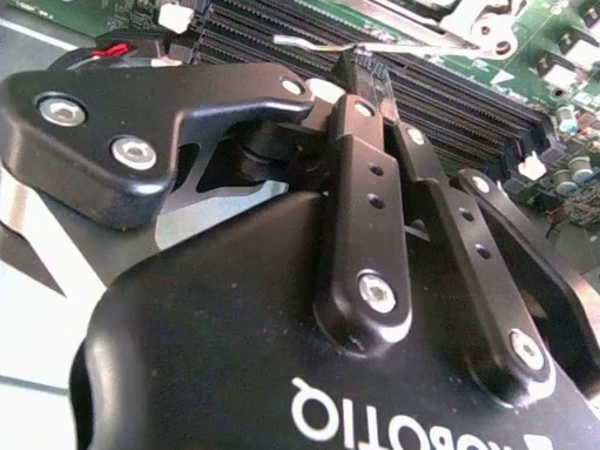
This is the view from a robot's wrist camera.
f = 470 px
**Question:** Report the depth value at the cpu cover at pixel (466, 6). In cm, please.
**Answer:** 13.8

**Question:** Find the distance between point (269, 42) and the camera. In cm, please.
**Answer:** 15.4

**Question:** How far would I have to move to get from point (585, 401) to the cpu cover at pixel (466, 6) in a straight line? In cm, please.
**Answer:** 11.3

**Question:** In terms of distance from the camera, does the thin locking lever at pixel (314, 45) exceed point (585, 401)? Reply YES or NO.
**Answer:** YES

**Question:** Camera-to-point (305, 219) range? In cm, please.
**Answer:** 8.8

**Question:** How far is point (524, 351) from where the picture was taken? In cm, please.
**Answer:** 7.6

